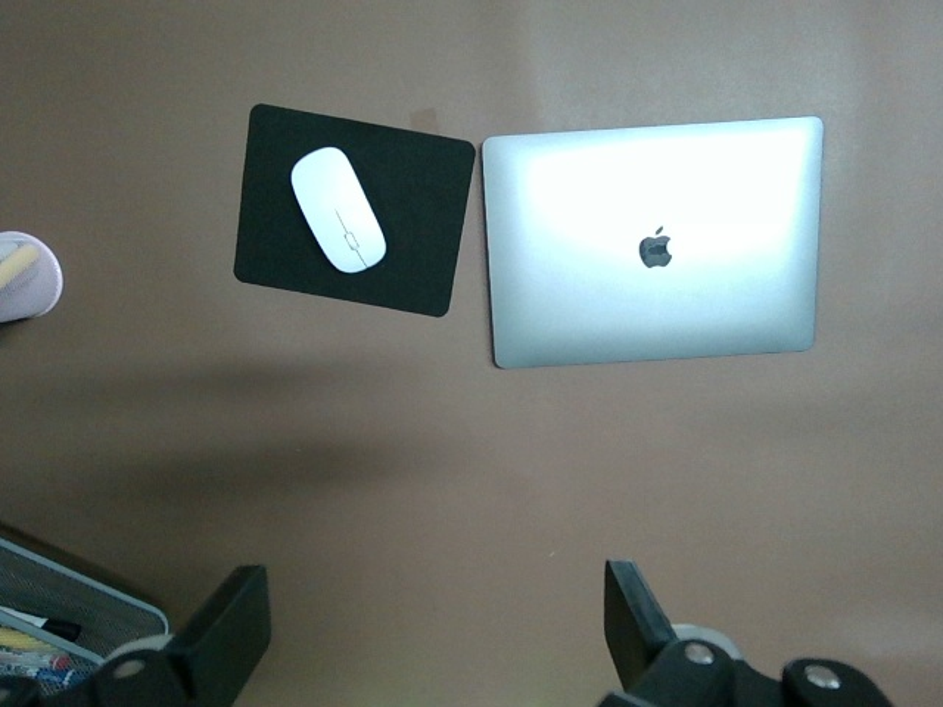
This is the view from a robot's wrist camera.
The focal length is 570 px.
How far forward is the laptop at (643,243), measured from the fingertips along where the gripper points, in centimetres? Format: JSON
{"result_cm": 37.4}
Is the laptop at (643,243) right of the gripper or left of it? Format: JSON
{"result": "right"}
